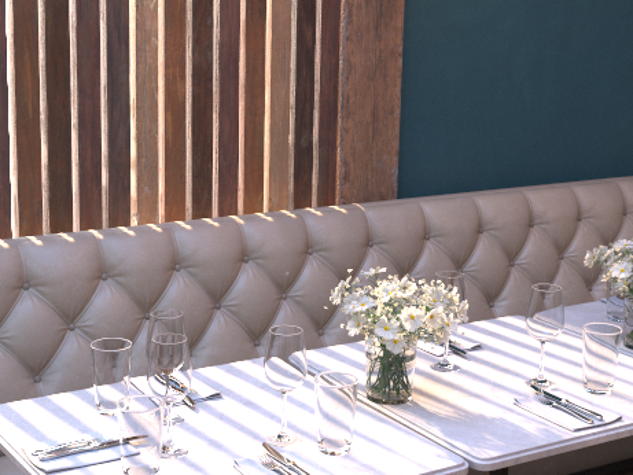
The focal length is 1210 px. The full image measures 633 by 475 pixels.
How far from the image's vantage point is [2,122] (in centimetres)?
355

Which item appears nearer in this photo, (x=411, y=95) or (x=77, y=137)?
(x=77, y=137)

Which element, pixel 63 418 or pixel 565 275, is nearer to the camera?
pixel 63 418

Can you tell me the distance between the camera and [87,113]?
3.68 meters

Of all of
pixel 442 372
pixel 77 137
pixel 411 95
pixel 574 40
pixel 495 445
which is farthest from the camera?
pixel 574 40

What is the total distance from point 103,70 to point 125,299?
71cm

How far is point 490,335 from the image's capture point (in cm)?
335

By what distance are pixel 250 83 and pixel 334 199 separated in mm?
539

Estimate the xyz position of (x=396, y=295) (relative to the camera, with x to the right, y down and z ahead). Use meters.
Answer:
(0.18, 0.13, 2.75)

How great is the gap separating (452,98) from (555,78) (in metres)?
0.51

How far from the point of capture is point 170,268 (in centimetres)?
370

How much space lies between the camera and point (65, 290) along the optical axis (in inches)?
138

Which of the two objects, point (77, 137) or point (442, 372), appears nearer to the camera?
point (442, 372)

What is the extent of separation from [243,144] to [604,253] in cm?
130

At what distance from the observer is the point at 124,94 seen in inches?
147

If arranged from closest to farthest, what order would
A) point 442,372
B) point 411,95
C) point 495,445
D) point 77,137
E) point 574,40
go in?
point 495,445
point 442,372
point 77,137
point 411,95
point 574,40

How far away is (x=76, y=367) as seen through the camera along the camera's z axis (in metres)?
3.49

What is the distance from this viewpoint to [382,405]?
9.22ft

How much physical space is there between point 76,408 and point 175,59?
142 cm

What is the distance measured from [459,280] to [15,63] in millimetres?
1475

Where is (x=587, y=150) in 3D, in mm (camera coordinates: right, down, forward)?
(1087, -351, 4888)

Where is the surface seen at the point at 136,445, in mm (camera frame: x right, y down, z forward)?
(-343, 396, 2321)

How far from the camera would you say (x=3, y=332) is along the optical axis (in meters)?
3.42
